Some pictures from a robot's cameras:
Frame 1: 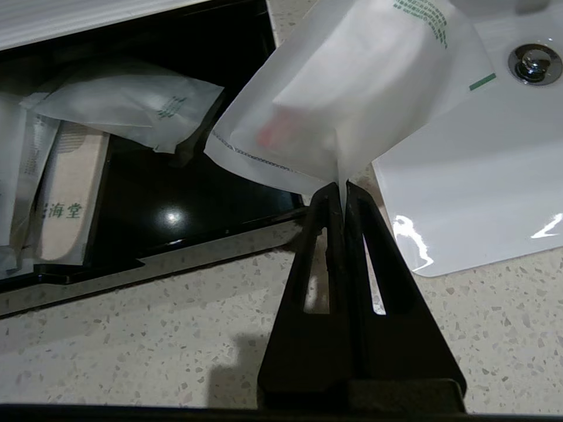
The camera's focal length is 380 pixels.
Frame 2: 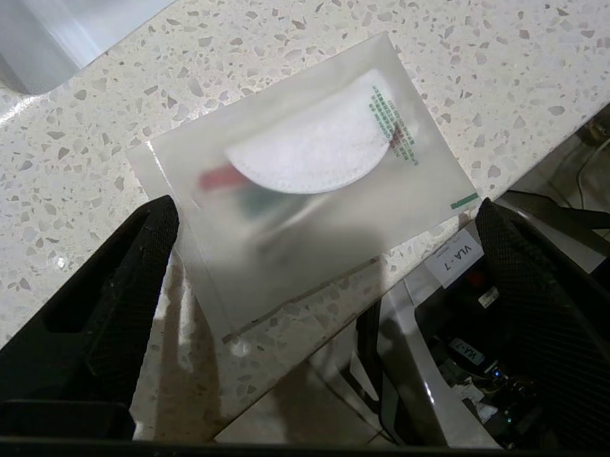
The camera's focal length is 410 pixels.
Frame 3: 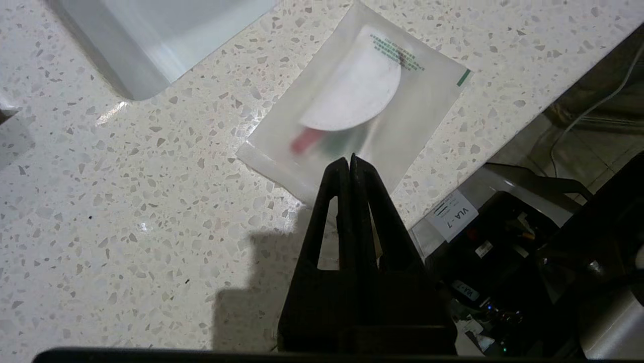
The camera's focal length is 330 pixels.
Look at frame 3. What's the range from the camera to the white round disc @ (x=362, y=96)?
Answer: The white round disc @ (x=362, y=96) sits about 15.9 cm away.
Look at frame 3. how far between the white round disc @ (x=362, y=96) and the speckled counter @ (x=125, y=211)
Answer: Around 12.4 cm.
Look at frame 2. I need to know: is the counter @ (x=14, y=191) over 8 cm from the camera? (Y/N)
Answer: Y
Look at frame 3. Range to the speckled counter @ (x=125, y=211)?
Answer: 15.1 cm from the camera.
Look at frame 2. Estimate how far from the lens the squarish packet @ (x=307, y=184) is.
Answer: The camera is 14.0 cm from the squarish packet @ (x=307, y=184).
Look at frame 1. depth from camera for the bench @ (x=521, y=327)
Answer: Looks like 18.8 cm.
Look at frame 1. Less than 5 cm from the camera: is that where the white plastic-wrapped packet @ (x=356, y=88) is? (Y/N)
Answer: N
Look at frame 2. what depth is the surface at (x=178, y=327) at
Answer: Maybe 13.5 cm.
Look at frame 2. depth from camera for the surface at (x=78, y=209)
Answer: Maybe 13.8 cm.
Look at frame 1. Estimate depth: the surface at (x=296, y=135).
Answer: About 13.2 cm.
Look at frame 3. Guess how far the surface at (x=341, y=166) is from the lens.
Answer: 12.0 cm.
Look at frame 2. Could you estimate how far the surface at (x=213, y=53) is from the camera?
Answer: Its depth is about 14.7 cm.
